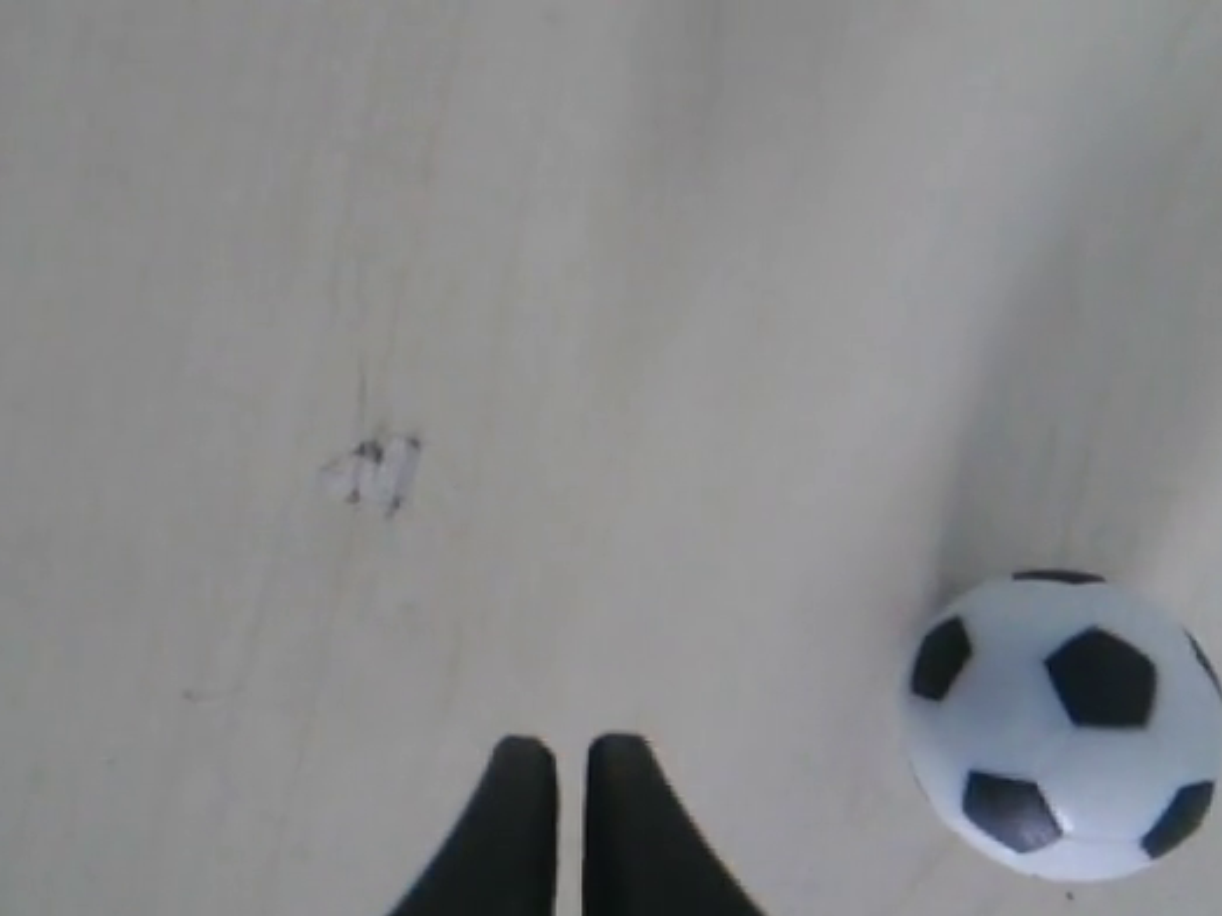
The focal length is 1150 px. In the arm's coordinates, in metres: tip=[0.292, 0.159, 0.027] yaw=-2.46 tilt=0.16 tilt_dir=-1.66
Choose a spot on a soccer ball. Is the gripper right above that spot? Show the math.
Soccer ball: at (1068, 727)
Where the gripper would land: (551, 702)
Gap right in the image ≈ 0.052 m
Gap up in the image ≈ 0.010 m, ignoring height (the point only appears below the landing spot because of the viewpoint)
Image right, in the arm's axes = (cos(yaw), sin(yaw)) = (cos(-2.46), sin(-2.46)) = (-0.777, -0.630)
Image up, in the arm's axes = (-sin(yaw), cos(yaw)) = (0.630, -0.777)
Move = gap right × image right + gap up × image up = 0.052 × (-0.777, -0.630) + 0.010 × (0.630, -0.777) = (-0.034, -0.041) m
New position = tip + move = (0.292, 0.159) + (-0.034, -0.041) = (0.258, 0.118) m
Length of the move = √((-0.034)² + (-0.041)²) = 0.053 m
Lined up (within 0.02 m)? 0.053 ≥ 0.02, so no
